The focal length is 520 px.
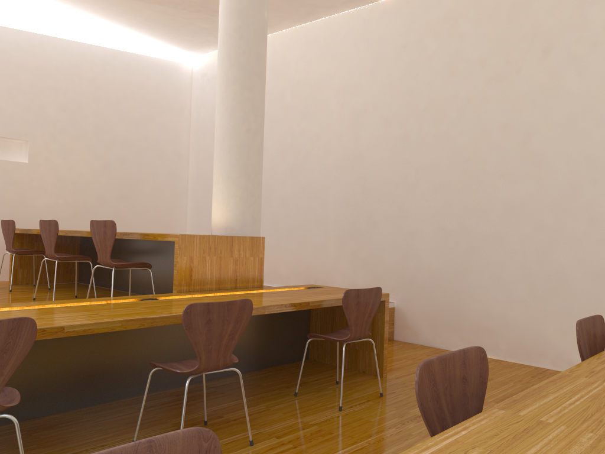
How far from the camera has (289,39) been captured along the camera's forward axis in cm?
641

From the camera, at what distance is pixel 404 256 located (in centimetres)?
518

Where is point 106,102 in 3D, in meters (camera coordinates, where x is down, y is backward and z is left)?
(-1.63, -6.85, 2.56)

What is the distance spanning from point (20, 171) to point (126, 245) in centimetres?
187

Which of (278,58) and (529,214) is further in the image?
(278,58)

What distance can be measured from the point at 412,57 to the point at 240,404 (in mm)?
3752

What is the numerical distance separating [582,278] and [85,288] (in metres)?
4.72

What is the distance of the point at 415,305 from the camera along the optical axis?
507cm

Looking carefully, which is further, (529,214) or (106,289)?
(106,289)

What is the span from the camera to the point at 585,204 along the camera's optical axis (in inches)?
160

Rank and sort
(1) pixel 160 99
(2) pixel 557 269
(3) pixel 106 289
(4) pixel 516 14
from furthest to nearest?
(1) pixel 160 99
(3) pixel 106 289
(4) pixel 516 14
(2) pixel 557 269

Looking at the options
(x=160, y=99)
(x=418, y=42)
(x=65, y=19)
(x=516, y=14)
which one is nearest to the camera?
(x=516, y=14)

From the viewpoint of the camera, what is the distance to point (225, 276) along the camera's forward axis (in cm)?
370

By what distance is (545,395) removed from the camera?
135 cm

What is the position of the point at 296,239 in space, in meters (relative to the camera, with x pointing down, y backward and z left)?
(0.15, -6.20, 0.07)

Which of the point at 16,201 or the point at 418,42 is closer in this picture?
the point at 418,42

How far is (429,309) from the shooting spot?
16.3 ft

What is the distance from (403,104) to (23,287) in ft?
14.3

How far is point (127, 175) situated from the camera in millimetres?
7077

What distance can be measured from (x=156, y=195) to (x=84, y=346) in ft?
15.4

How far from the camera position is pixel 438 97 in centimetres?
498

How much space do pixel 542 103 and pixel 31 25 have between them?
5.76m

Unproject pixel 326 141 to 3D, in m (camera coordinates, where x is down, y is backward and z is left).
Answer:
(-0.97, -5.94, -0.27)
